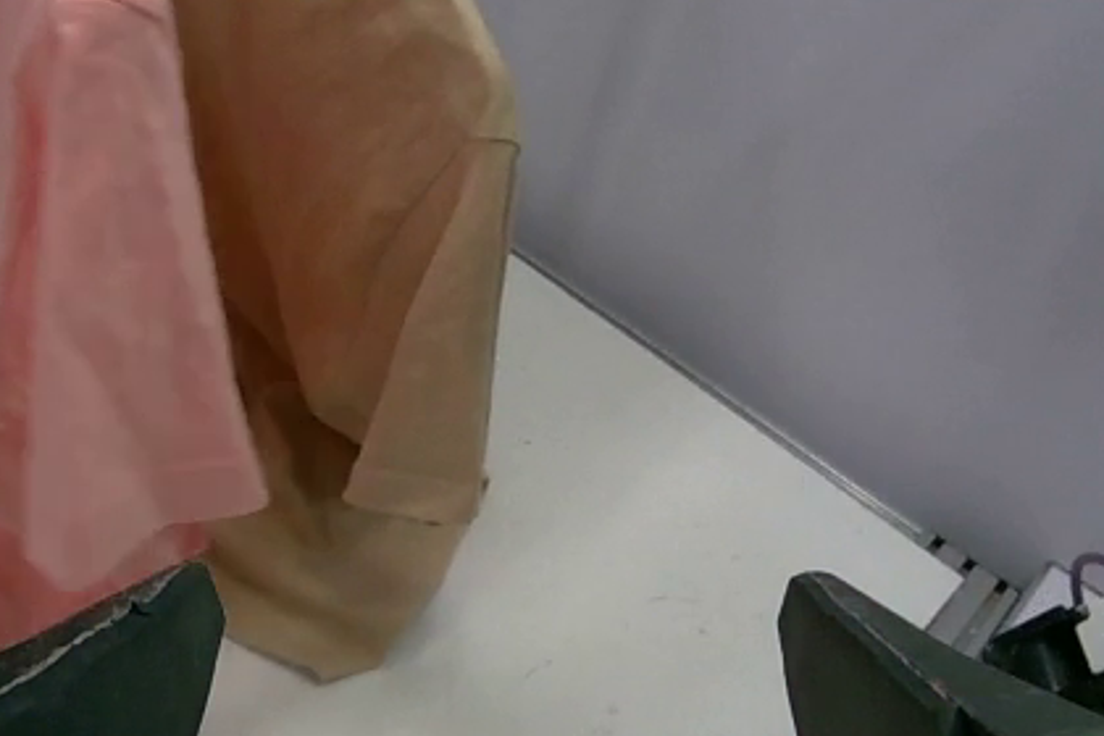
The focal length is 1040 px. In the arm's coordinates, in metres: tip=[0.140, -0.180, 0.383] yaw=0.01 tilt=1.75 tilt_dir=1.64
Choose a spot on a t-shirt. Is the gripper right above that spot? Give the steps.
T-shirt: pixel (345, 72)
Where the gripper would land: below the picture
Gap right in the picture ≈ -0.069 m
Gap up in the picture ≈ 0.411 m
Picture right, in the arm's axes = (cos(yaw), sin(yaw)) = (cos(0.01), sin(0.01)) = (1.000, 0.010)
Picture up, in the arm's axes = (-sin(yaw), cos(yaw)) = (-0.010, 1.000)
Move = gap right × picture right + gap up × picture up = -0.069 × (1.000, 0.010) + 0.411 × (-0.010, 1.000) = (-0.073, 0.410) m
New position = tip + move = (0.140, -0.180) + (-0.073, 0.410) = (0.067, 0.230) m
Distance to move = √((-0.073)² + 0.410²) = 0.416 m
Lined up (within 0.02 m)? 0.416 ≥ 0.02, so no
